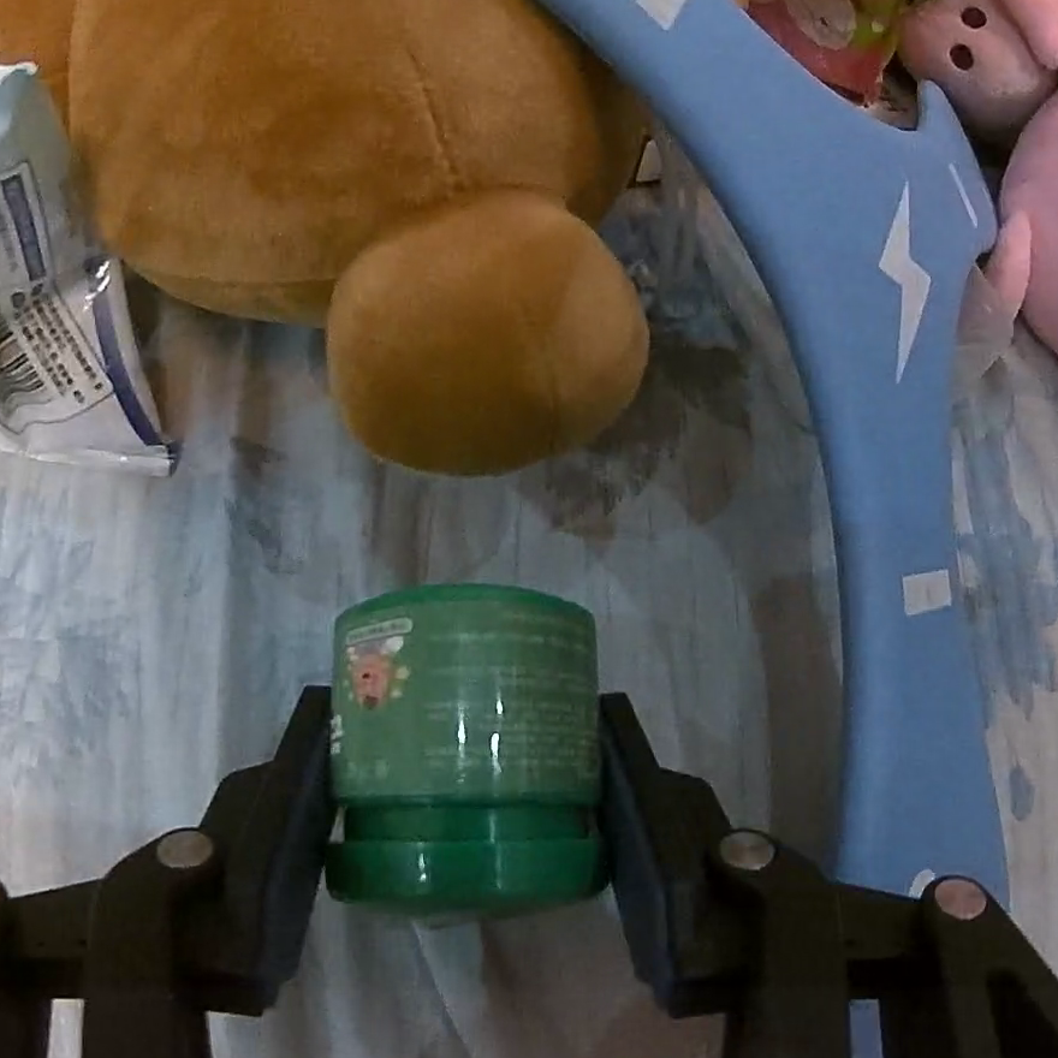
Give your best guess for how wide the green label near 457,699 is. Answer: about 3.6 cm
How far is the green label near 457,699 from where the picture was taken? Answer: about 9.1 cm
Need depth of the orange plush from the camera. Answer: about 7.7 cm
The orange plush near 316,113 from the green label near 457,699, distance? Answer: about 7.4 cm
